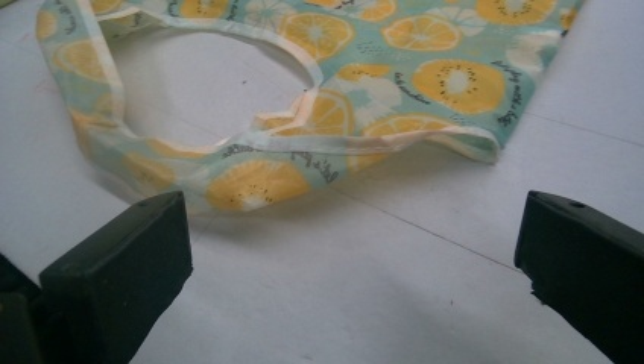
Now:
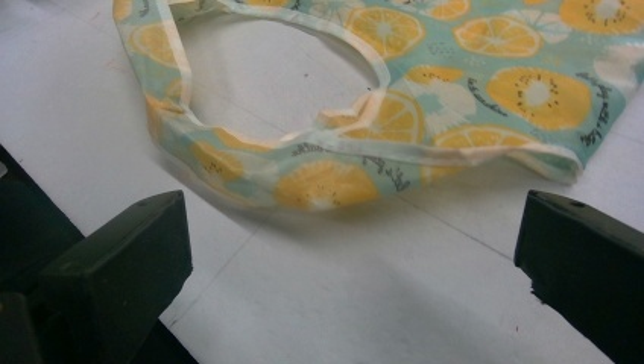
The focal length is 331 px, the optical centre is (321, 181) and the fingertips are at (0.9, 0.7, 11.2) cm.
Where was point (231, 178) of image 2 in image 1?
[163, 186]
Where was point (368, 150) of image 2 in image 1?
[296, 146]
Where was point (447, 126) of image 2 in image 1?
[374, 118]
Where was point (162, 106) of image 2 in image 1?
[90, 121]
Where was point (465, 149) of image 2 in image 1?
[387, 136]
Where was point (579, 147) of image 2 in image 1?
[497, 128]
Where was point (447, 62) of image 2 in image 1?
[375, 60]
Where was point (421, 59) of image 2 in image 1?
[351, 58]
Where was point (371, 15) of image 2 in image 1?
[302, 20]
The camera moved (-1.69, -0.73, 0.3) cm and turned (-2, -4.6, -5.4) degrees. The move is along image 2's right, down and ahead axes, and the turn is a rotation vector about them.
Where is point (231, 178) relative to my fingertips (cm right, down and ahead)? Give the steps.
Match in image 1: (163, 186)
Lens distortion: small
Without the rotation = (163, 186) rotated by (2, 4.6, 5.4) degrees = (195, 161)
Parallax in x = 195 - 231 = -36 px
Pixels from centre = 195 - 321 = -126 px
Depth = (focal length * move right - pixels from centre * move ahead) / parallax = (331 * (-1.69) - (-126) * 0.3) / (-36) = (-559.39 - (-37.8)) / (-36) = -521.59 / (-36) = 14.5 cm
Right of the camera = (x - centre x) * depth / focal length = (231 - 321) * 14.5 / 331 = -3.9 cm
Down from the camera = (y - centre y) * depth / focal length = (178 - 181) * 14.5 / 331 = -0.1 cm
Offset = (right, down, depth) - fingertips = (-3.9, -0.1, 14.5) - (0.9, 0.7, 11.2) = (-4.8, -0.8, 3.3) cm
Is that point where the fingertips would close? no
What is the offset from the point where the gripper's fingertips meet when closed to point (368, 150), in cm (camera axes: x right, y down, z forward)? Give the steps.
Match in image 1: (296, 146)
Lens distortion: small
Without the rotation = (296, 146) rotated by (2, 4.6, 5.4) degrees = (326, 133)
Parallax in x = 326 - 368 = -42 px
Pixels from centre = 326 - 321 = 5 px
Depth = (focal length * move right - pixels from centre * move ahead) / parallax = (331 * (-1.69) - 5 * 0.3) / (-42) = (-559.39 - 1.5) / (-42) = -560.89 / (-42) = 13.4 cm
Right of the camera = (x - centre x) * depth / focal length = (368 - 321) * 13.4 / 331 = 1.9 cm
Down from the camera = (y - centre y) * depth / focal length = (150 - 181) * 13.4 / 331 = -1.3 cm
Offset = (right, down, depth) - fingertips = (1.9, -1.3, 13.4) - (0.9, 0.7, 11.2) = (1.0, -2.0, 2.2) cm
Is that point where the fingertips would close? no
